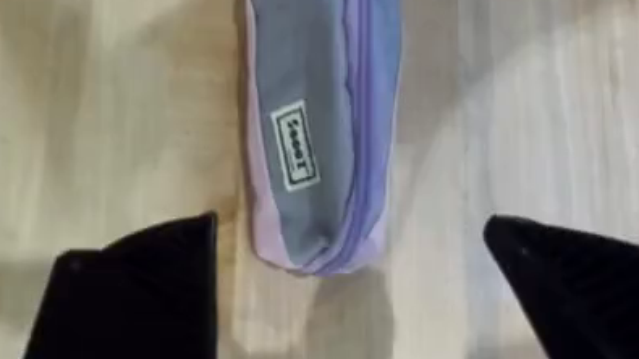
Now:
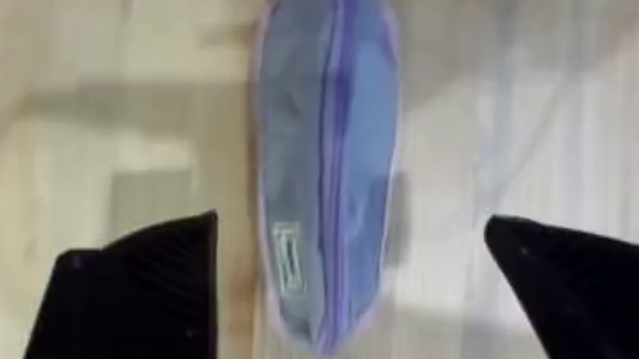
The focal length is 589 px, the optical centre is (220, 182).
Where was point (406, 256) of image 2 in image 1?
[401, 182]
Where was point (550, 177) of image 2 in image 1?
[533, 109]
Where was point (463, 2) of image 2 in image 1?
out of view
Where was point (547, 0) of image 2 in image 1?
out of view
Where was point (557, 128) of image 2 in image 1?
[534, 63]
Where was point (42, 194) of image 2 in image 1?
out of view
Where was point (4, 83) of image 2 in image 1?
out of view
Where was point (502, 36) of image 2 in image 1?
out of view
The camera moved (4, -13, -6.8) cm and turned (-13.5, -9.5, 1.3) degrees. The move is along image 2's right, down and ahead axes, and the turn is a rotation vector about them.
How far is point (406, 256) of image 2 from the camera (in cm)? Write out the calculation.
Same point in image 1: (401, 182)
Lens distortion: small
With the camera's turn undone = (401, 182) rotated by (13.5, 9.5, -1.3) degrees = (521, 29)
Disparity in y = 29 - 256 = -227 px
Pixels from centre = 29 - 182 = -153 px
Depth = (focal length · move down - pixels from centre · move ahead) / disparity = (589 · (-13) - (-153) · (-6.8)) / (-227) = (-7657 - 1040.4) / (-227) = -8697.4 / (-227) = 38.3 cm
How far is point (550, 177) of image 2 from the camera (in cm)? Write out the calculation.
Same point in image 1: (533, 109)
Lens distortion: small
With the camera's turn undone = (533, 109) rotated by (13.5, 9.5, -1.3) degrees = (696, -67)
Disparity in y = -67 - 177 = -244 px
Pixels from centre = -67 - 182 = -249 px
Depth = (focal length · move down - pixels from centre · move ahead) / disparity = (589 · (-13) - (-249) · (-6.8)) / (-244) = (-7657 - 1693.2) / (-244) = -9350.2 / (-244) = 38.3 cm
